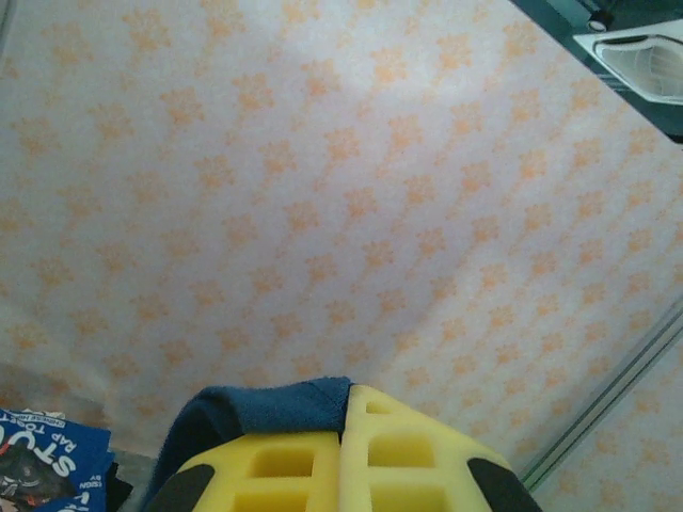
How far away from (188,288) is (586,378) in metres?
0.827

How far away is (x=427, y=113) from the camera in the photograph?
1.988 feet

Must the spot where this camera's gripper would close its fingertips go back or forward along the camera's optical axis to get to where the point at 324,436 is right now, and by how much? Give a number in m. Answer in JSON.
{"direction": "back", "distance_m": 0.022}

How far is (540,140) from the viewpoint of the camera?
0.651 m

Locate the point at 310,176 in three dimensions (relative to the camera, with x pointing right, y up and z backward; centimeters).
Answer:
(-3.9, 11.8, -61.6)

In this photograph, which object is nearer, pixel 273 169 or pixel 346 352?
pixel 273 169

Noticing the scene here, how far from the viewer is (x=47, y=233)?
586 millimetres

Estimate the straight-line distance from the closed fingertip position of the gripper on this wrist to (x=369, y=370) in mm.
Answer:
718

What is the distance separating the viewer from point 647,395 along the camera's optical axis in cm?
83.9

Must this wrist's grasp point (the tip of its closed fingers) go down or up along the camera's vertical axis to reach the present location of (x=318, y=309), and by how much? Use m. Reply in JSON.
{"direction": "down", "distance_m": 0.055}

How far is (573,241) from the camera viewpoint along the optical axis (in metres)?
0.741

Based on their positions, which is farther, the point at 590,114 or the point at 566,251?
the point at 566,251

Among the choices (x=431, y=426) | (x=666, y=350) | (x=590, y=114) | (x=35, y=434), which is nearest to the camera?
(x=431, y=426)

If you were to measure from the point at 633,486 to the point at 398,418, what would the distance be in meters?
0.998

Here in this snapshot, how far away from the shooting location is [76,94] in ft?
1.714

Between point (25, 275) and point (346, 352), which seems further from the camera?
point (346, 352)

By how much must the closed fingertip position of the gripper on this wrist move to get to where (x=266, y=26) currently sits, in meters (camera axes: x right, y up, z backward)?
(-0.090, 0.326, -0.432)

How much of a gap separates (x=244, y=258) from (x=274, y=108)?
0.229 m

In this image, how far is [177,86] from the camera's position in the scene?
1.766 ft

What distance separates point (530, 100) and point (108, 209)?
63.5 centimetres

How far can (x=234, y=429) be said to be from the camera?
83 mm

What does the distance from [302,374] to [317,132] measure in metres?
0.427

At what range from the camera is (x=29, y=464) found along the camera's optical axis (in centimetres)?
56.9

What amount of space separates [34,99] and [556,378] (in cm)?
101.5

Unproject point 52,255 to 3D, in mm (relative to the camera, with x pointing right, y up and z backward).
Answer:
(-409, 2, -600)

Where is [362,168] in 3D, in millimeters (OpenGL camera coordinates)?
(39, 132, -624)

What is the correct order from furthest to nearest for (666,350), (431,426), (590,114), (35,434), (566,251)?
(666,350), (566,251), (590,114), (35,434), (431,426)
